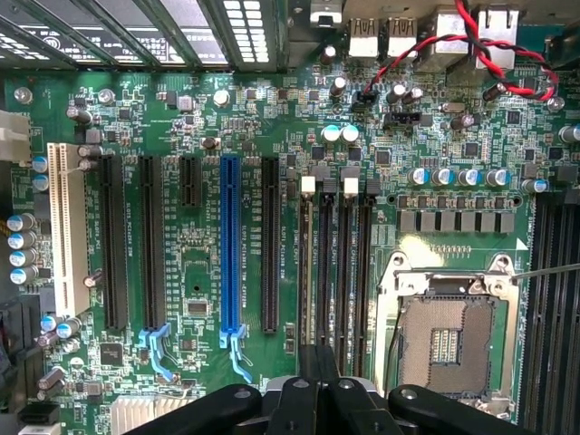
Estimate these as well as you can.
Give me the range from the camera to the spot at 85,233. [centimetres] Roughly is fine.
Roughly 19 cm.
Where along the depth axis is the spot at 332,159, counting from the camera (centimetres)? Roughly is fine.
Depth: 19 cm.
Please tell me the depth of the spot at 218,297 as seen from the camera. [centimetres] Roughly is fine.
Around 19 cm.
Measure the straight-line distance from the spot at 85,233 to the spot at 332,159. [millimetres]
approx 135 mm
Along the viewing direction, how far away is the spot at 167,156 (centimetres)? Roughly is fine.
18 cm from the camera.
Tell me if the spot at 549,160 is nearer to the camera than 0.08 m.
no
